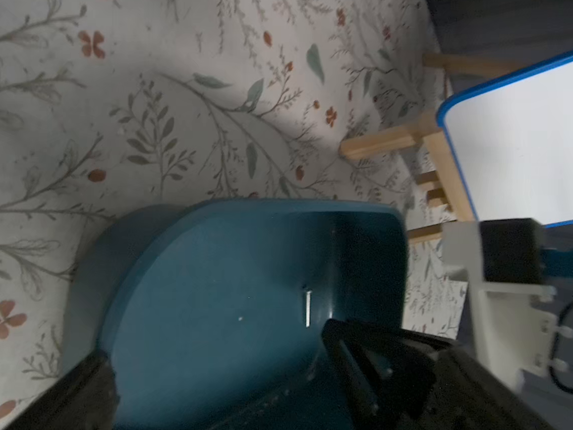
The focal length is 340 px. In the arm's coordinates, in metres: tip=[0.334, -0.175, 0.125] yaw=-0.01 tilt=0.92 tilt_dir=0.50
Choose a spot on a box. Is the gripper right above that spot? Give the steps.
Box: pixel (208, 270)
Spot straight below the gripper: (106, 274)
Error right in the image ≈ 0.060 m
Error up in the image ≈ -0.013 m
Image right, in the arm's axes = (cos(yaw), sin(yaw)) = (cos(-0.01), sin(-0.01)) = (1.000, -0.010)
Image up, in the arm's axes = (-sin(yaw), cos(yaw)) = (0.010, 1.000)
Move = error right × image right + error up × image up = 0.060 × (1.000, -0.010) + (-0.013) × (0.010, 1.000) = (0.060, -0.014) m
Goal = tip + move = (0.334, -0.175) + (0.060, -0.014) = (0.394, -0.189) m
Length of the move = √(0.060² + (-0.014)²) = 0.062 m
Lined up (within 0.02 m)? 0.062 ≥ 0.02, so no
